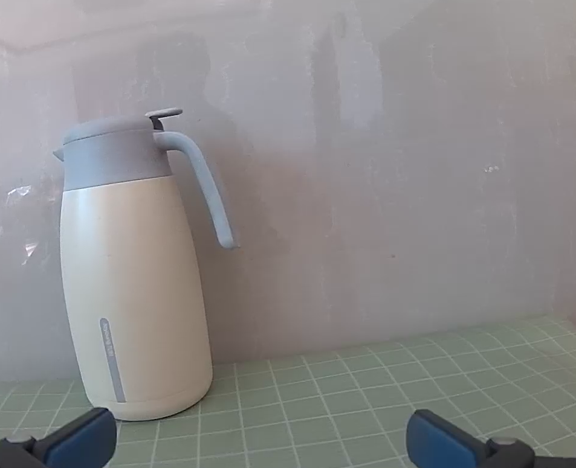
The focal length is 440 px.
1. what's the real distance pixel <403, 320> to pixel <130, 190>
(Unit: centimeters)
around 35.0 cm
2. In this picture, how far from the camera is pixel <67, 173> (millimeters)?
around 362 mm
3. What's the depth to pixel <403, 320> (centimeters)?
around 52.7 cm
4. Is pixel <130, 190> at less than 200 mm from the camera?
no
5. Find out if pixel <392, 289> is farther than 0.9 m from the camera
no
